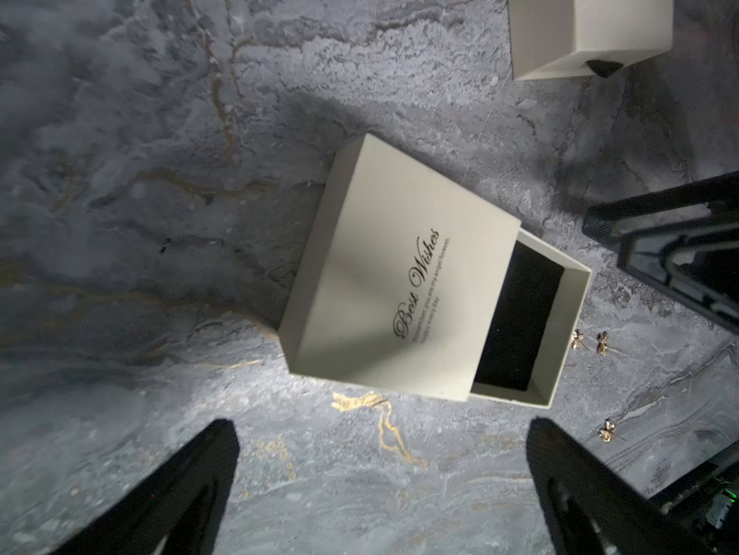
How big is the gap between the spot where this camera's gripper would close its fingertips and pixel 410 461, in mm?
94

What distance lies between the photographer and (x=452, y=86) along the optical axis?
148 mm

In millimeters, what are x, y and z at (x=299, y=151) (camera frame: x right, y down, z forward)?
(-29, -49, 127)

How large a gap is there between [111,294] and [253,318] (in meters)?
0.047

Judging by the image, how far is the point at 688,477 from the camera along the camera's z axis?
0.326 metres

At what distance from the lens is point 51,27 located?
9.6 centimetres

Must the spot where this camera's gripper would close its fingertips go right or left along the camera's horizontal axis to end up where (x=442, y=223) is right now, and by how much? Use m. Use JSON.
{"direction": "right", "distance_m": 0.024}

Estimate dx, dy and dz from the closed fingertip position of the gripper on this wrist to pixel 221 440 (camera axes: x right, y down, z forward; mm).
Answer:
(-47, -3, -5)

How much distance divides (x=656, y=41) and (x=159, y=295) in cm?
25.7

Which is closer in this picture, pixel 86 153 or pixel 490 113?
pixel 86 153

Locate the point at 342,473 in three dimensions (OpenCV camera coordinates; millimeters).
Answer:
(-13, 91, 161)

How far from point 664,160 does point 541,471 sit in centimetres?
26.2

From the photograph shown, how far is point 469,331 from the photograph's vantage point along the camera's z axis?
13.0cm

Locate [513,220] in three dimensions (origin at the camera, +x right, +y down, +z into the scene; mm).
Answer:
(62, -23, 129)

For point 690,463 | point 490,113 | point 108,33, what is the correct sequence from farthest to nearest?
point 690,463, point 490,113, point 108,33

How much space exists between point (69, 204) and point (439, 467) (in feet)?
0.666

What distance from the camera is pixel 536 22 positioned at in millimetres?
141

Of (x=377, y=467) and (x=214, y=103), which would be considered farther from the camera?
(x=377, y=467)

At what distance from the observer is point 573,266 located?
163mm

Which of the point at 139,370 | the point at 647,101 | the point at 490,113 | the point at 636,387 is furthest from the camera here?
the point at 636,387

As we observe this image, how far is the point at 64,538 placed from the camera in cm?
12.2

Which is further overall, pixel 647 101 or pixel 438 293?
pixel 647 101

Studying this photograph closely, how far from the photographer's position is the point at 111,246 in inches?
4.37

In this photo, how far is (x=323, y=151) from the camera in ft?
0.429

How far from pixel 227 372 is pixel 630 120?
0.286 meters

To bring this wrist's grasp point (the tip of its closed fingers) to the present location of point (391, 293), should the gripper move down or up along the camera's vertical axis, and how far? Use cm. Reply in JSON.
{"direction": "up", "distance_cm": 4.1}

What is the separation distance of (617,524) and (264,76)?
0.159m
